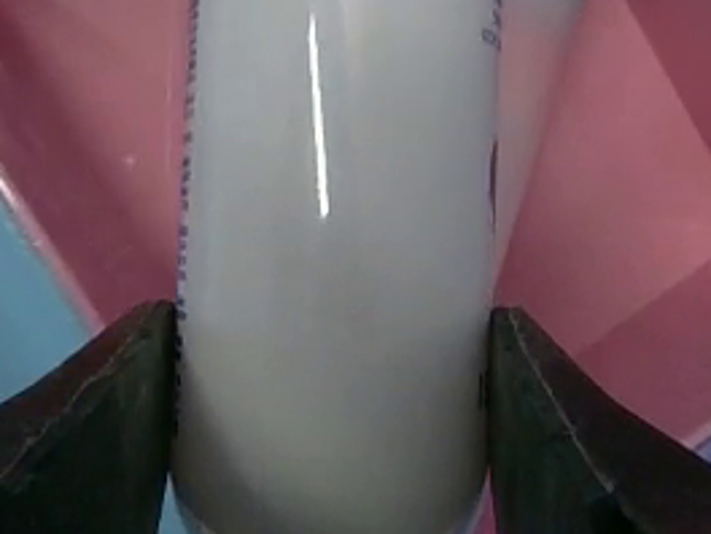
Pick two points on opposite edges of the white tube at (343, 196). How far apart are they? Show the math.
Actual span ~ 4.0 cm
Edge pixels: (185, 191), (492, 201)
Apparent span = sqrt((492 - 185)**2 + (201 - 191)**2) = 307 px
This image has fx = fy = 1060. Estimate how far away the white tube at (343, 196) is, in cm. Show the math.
Depth = focal length * actual span / apparent span = 1060 * 4.0 / 307 = 13.8 cm
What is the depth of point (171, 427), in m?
0.139
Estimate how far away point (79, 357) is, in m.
0.123
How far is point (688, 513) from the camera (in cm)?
7.7
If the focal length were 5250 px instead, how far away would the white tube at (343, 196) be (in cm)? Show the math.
Depth = focal length * actual span / apparent span = 5250 * 4.0 / 307 = 68.4 cm
